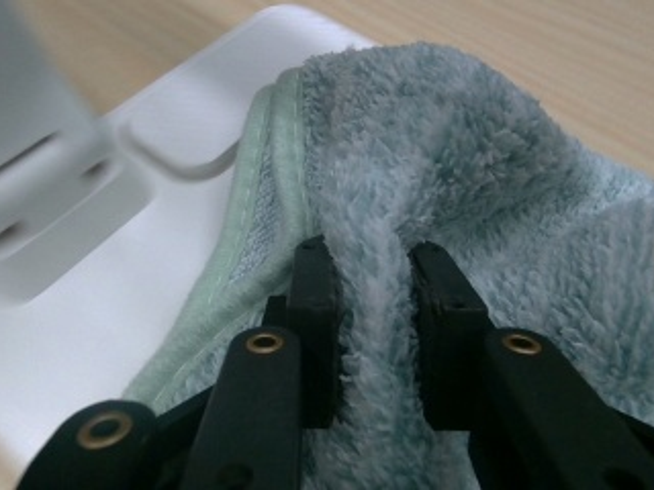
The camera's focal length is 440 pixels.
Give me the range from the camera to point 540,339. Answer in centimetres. Around 7 cm
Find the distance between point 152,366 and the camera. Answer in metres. Around 0.10 m
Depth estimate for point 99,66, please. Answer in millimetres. Around 177 mm
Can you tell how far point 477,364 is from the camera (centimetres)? Around 7 cm
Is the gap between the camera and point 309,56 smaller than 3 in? Nope
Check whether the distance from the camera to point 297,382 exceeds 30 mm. Yep
